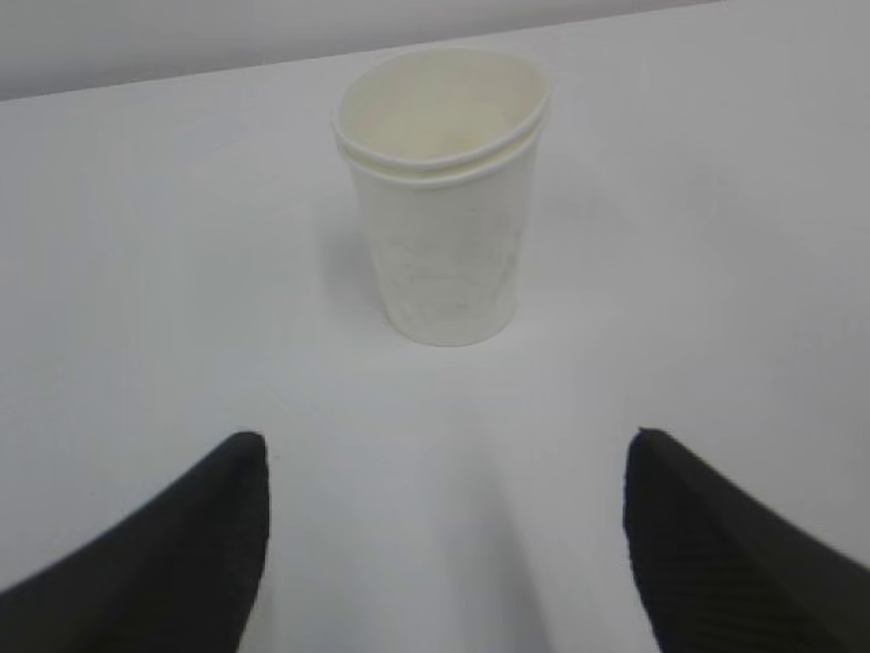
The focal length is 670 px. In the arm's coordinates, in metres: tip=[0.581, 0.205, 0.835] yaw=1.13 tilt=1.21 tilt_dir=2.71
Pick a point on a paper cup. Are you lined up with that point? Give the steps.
Paper cup: pixel (442, 197)
Going straight down, the gripper lands: below the image
Offset right in the image ≈ 0.000 m
Offset up in the image ≈ 0.096 m
Image right, in the arm's axes = (cos(yaw), sin(yaw)) = (cos(1.13), sin(1.13)) = (0.427, 0.904)
Image up, in the arm's axes = (-sin(yaw), cos(yaw)) = (-0.904, 0.427)
Move = offset right * image right + offset up * image up = 0.000 * (0.427, 0.904) + 0.096 * (-0.904, 0.427) = (-0.087, 0.041) m
Goal = tip + move = (0.581, 0.205) + (-0.087, 0.041) = (0.494, 0.246) m
Length of the move = sqrt((-0.087)^2 + 0.041^2) = 0.096 m
Lined up (within 0.02 m)? 0.096 >= 0.02, so no
